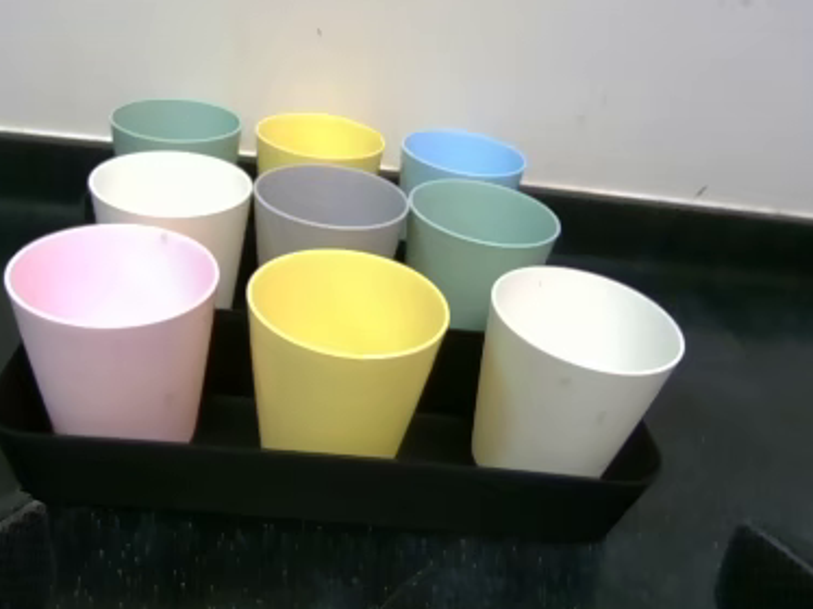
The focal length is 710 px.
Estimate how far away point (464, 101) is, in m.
0.520
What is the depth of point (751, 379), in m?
0.431
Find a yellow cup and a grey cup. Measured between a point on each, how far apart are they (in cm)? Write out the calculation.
Yellow cup: at (351, 312), depth ≈ 30.8 cm
Grey cup: at (327, 205), depth ≈ 38.1 cm
Gap in the image plane ≈ 6.1 cm
Depth gap = 38.1 - 30.8 = 7.3 cm
Straight-line distance = √(gap in the image plane² + depth gap²) = √(6.1² + 7.3²) = 9.5 cm
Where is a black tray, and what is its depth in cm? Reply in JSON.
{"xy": [422, 492], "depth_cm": 27.8}
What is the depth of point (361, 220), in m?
0.378
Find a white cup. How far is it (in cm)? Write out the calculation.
Position in the image: (583, 340)
Edge pixels: (568, 472), (592, 276)
Span in pixels = √((592 - 568)² + (472 - 276)²) = 197 px
Actual span ≈ 8.8 cm
Distance from the camera = focal length × actual span / span in pixels = 710 × 8.8 / 197 = 31.7 cm
